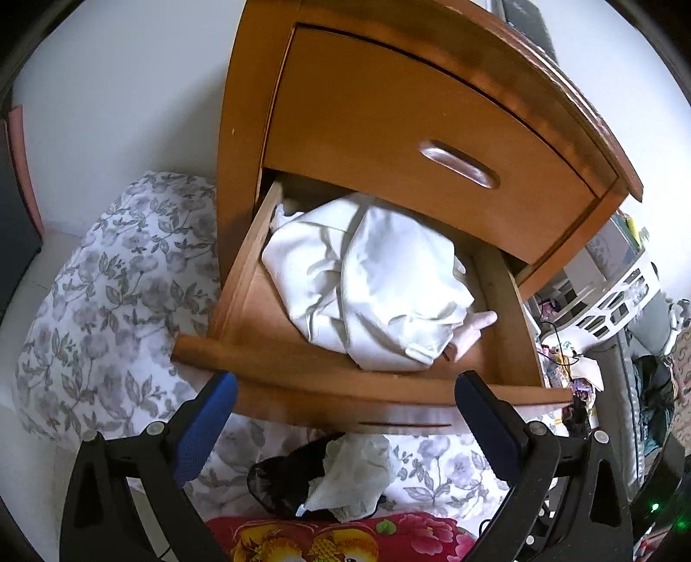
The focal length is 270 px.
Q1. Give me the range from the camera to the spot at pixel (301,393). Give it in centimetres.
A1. 13.8 centimetres

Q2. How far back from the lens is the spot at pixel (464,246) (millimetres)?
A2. 430 millimetres

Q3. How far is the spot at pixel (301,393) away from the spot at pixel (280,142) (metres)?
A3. 0.214 metres

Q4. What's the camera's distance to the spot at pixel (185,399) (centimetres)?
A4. 32.0 centimetres

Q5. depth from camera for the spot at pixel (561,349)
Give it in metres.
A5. 0.585 metres

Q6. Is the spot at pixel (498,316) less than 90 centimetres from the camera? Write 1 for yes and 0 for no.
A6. 1

